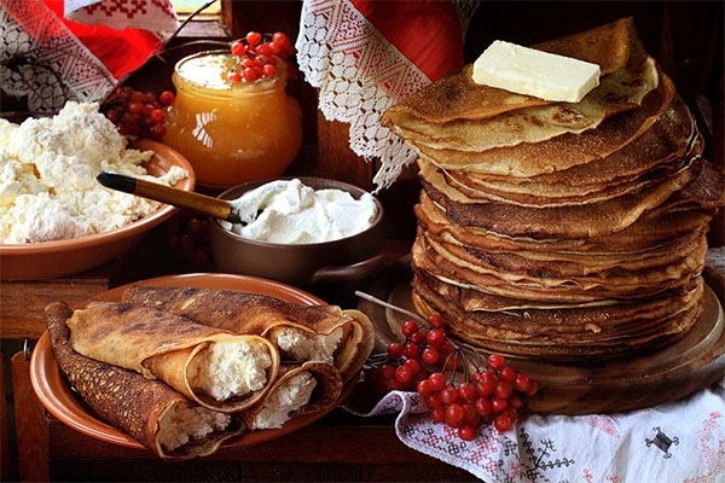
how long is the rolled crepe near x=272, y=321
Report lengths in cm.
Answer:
approx. 17.2 centimeters
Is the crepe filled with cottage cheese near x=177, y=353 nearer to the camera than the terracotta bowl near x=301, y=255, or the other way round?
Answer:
the crepe filled with cottage cheese
